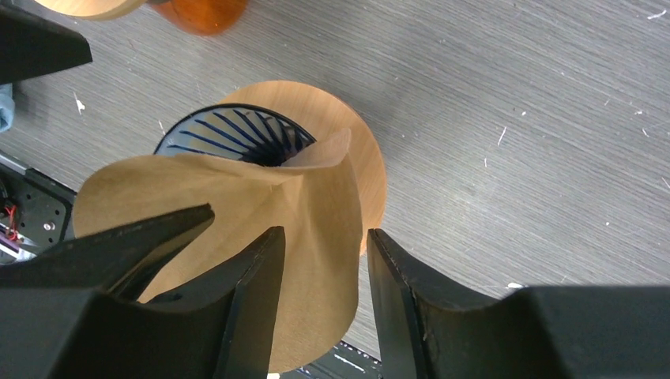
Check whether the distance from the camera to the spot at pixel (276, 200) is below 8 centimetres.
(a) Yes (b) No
b

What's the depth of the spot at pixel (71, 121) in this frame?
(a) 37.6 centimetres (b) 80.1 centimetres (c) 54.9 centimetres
a

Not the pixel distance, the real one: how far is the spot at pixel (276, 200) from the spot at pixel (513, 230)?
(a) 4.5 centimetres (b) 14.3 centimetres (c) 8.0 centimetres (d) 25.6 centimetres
d

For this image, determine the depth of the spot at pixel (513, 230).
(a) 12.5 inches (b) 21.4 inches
a

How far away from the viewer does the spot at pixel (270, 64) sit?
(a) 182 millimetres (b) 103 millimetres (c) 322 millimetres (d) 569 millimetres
c

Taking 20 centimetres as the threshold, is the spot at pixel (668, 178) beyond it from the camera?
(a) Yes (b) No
a

